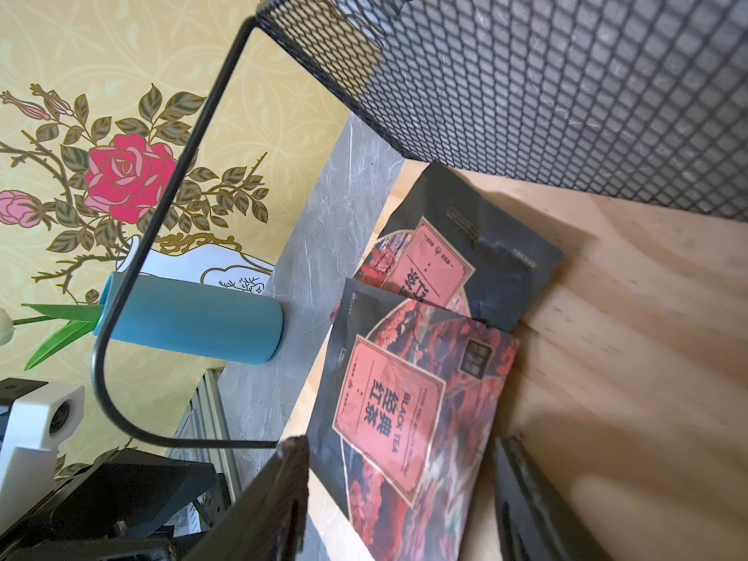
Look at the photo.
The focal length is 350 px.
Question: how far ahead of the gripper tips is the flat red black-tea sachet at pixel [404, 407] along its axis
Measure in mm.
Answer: 21 millimeters.

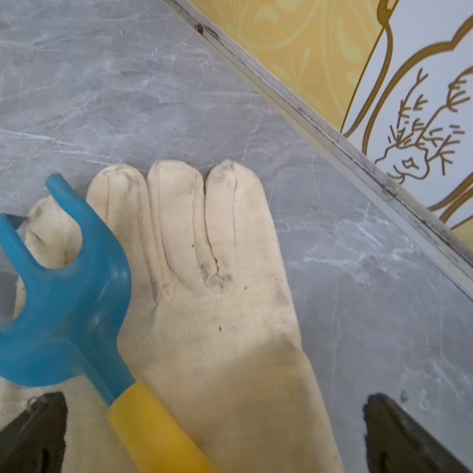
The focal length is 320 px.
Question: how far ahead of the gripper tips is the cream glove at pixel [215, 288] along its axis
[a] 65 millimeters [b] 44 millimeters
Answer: a

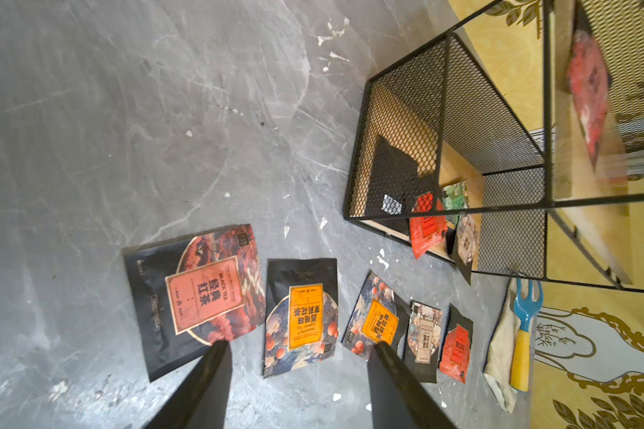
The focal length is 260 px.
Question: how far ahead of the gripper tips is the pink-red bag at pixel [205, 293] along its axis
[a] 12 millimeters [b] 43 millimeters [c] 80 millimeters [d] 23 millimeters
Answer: c

